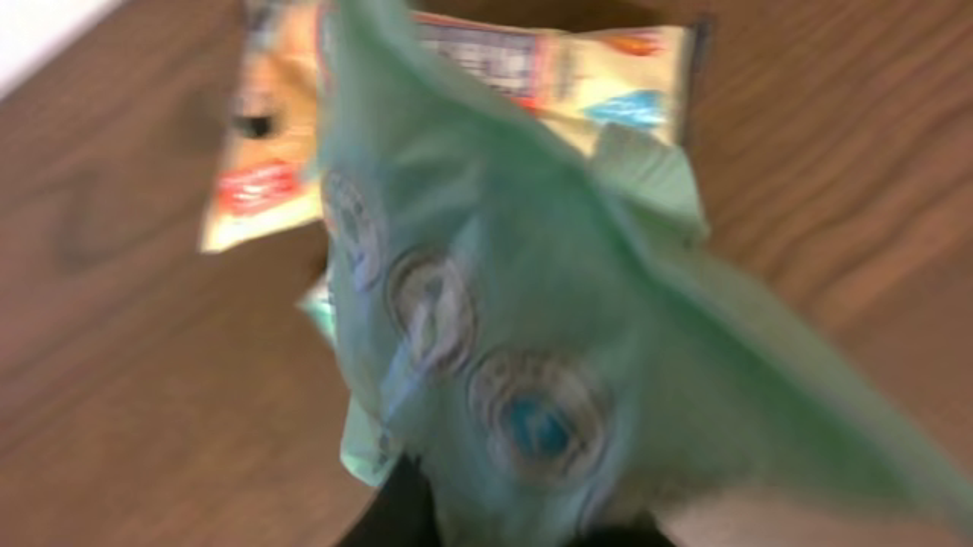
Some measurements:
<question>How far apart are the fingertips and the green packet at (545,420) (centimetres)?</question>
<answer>2.6 cm</answer>
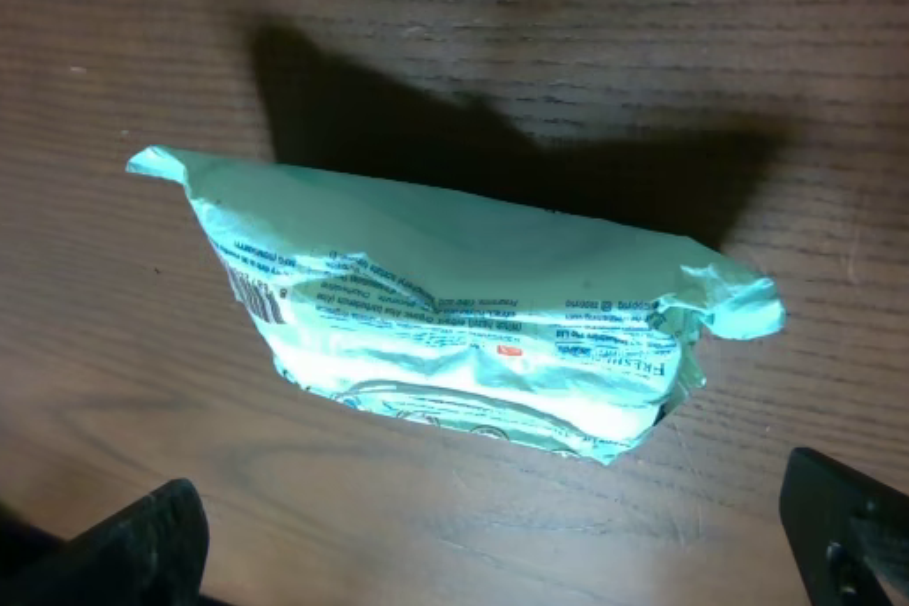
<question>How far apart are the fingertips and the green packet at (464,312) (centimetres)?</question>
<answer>3.6 cm</answer>
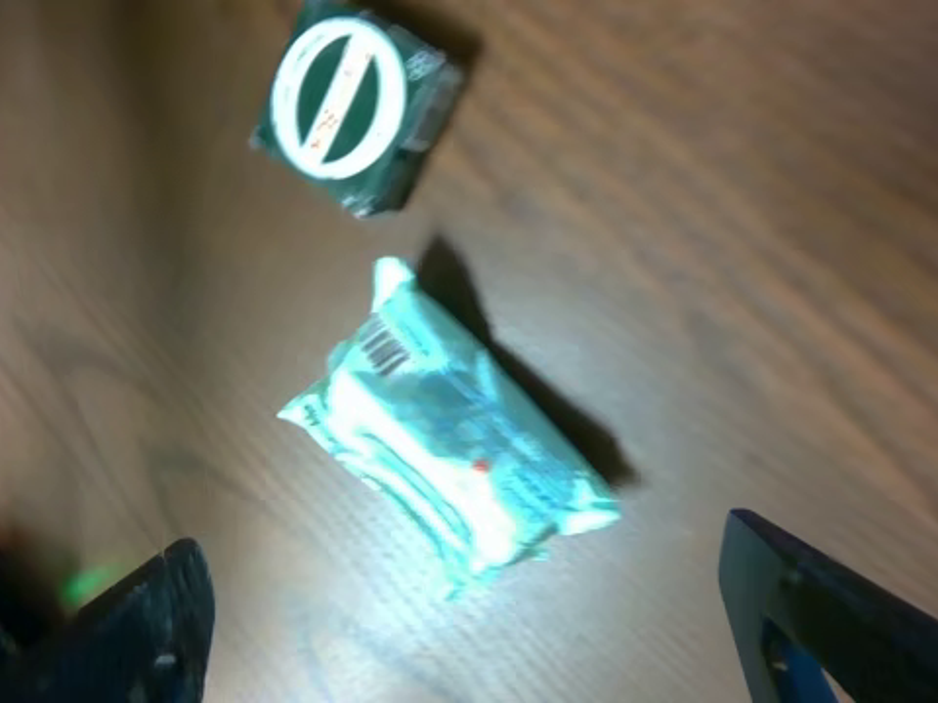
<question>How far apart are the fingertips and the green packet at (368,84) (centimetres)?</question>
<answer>18.6 cm</answer>
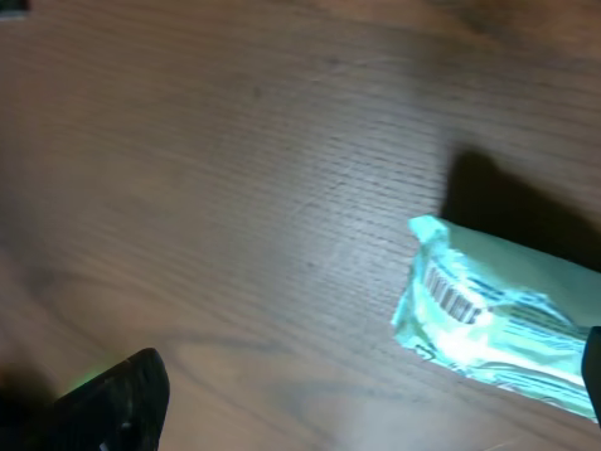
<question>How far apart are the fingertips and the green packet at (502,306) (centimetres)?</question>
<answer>6.5 cm</answer>
